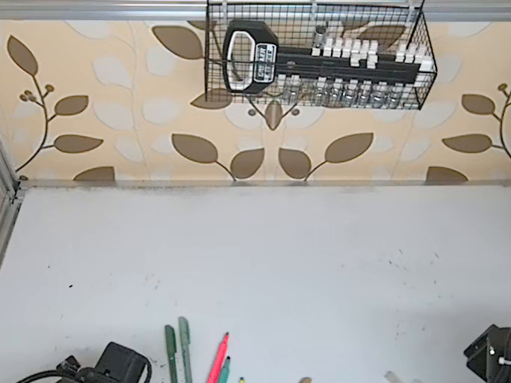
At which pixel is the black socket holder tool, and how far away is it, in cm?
(254, 61), 85.2 cm
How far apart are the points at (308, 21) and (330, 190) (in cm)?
39.6
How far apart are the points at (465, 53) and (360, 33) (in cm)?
21.3
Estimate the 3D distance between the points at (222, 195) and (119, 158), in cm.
24.1
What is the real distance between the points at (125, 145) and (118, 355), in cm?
60.1
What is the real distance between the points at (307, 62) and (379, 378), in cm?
53.4
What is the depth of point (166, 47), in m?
1.011
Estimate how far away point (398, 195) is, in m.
1.227
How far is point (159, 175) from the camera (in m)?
1.244
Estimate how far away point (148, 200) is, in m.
1.218
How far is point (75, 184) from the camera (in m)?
1.254
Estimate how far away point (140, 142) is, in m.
1.182
